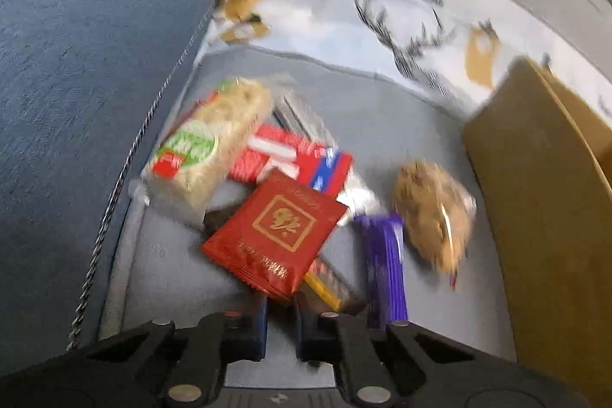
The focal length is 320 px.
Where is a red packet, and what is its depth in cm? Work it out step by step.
Position in the image: (272, 240)
Edges: (238, 209), (315, 256)
Apparent size = √((315 − 238)² + (256 − 209)²) = 90 px
Physical size ≈ 5.1 cm
Depth = focal length × physical size / apparent size = 320 × 5.1 / 90 = 18.1 cm
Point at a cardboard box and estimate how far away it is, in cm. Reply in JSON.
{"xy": [555, 175], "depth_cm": 19.2}
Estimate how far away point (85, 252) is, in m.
0.129
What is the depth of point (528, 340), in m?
0.195
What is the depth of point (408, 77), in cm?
36.9
